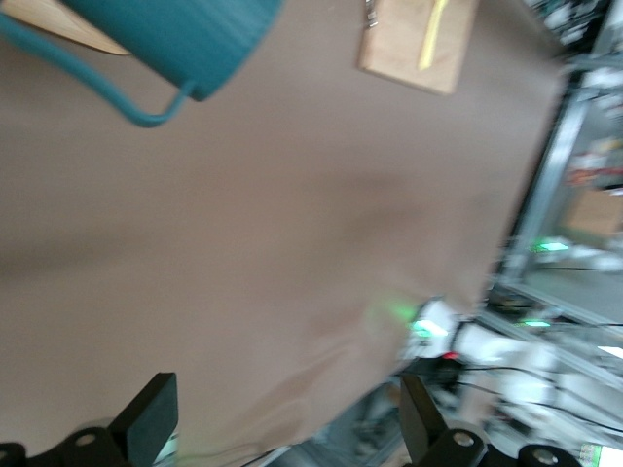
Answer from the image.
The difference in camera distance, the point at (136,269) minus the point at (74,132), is 10.2 cm.
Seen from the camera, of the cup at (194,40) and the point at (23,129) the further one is the point at (23,129).
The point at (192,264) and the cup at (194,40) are 38.9 cm apart.
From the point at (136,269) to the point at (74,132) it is 17.5 cm.
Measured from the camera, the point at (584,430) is 103.1 cm away.
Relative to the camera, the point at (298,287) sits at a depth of 72.6 cm.
